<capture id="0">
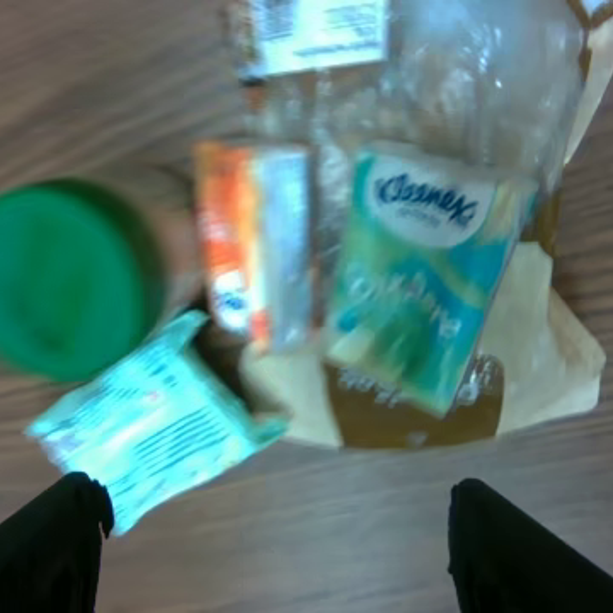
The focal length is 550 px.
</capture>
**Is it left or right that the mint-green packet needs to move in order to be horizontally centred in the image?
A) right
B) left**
A)

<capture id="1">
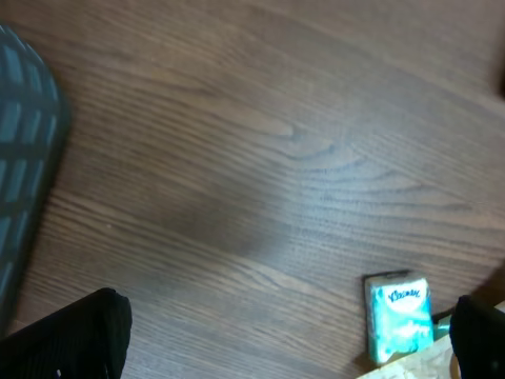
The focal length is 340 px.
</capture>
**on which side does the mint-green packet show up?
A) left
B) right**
B)

